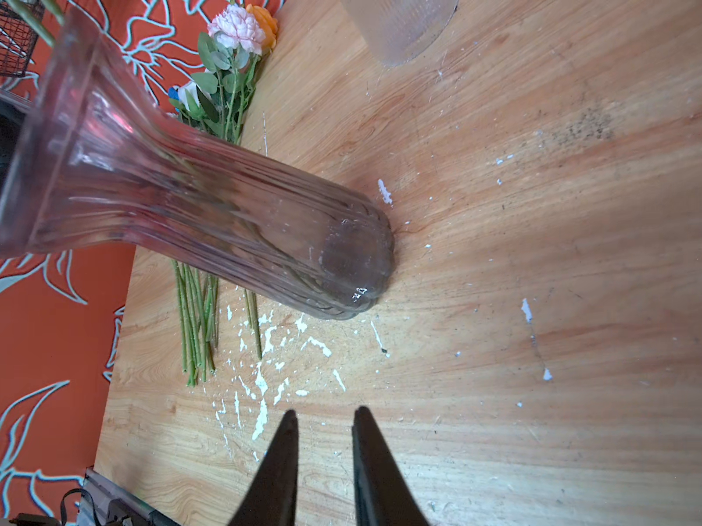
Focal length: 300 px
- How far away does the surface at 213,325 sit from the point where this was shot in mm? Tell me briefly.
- Somewhere near 388 millimeters.
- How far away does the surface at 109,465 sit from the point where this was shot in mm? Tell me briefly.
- Somewhere near 523 millimeters.
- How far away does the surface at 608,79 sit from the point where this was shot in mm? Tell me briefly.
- Somewhere near 183 millimeters.
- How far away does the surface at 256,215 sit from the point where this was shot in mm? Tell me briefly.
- Somewhere near 156 millimeters.
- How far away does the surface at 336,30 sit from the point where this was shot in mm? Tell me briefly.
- Somewhere near 370 millimeters.
